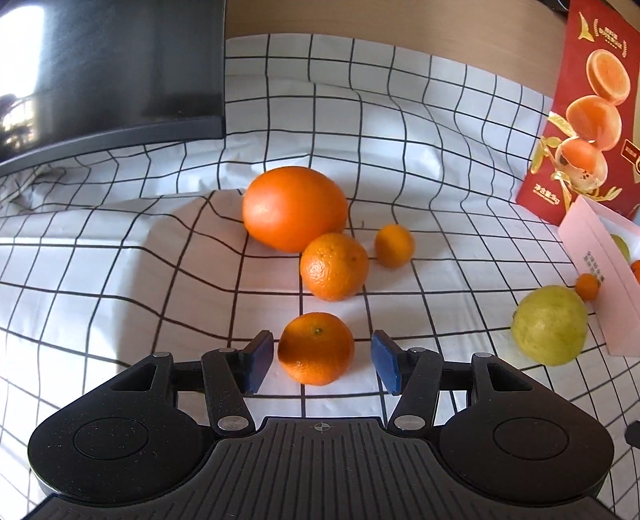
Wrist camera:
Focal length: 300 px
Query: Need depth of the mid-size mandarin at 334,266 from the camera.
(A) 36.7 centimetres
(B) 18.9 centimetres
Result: (B) 18.9 centimetres
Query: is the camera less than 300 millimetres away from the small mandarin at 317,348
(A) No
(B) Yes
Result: (B) Yes
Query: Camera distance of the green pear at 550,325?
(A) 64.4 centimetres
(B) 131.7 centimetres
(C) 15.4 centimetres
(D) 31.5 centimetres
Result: (C) 15.4 centimetres
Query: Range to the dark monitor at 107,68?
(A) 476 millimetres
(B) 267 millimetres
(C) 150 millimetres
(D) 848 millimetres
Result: (C) 150 millimetres
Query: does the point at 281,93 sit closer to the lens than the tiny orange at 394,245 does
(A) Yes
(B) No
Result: (B) No
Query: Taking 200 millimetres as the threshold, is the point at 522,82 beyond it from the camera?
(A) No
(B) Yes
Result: (B) Yes
